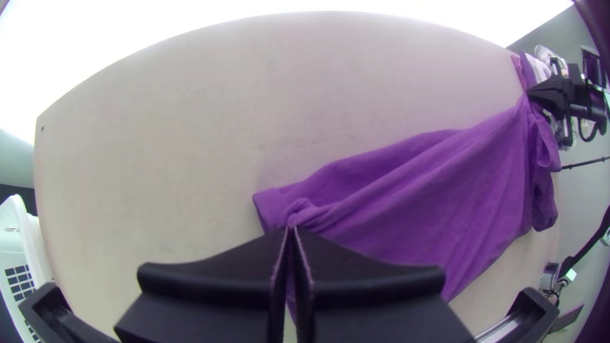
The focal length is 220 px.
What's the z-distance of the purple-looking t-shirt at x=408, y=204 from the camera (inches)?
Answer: 6.3
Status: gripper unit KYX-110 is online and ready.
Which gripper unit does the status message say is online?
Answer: Unit KYX-110
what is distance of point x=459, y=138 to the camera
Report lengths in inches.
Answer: 7.2
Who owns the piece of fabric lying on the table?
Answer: The photo can't tell us who owns the fabric.
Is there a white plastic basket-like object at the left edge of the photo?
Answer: Yes, a white basket-like object is partly visible at the left edge.
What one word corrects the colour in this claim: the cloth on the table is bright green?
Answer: Purple
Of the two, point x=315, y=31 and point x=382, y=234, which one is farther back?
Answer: point x=315, y=31
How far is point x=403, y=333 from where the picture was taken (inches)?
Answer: 1.2
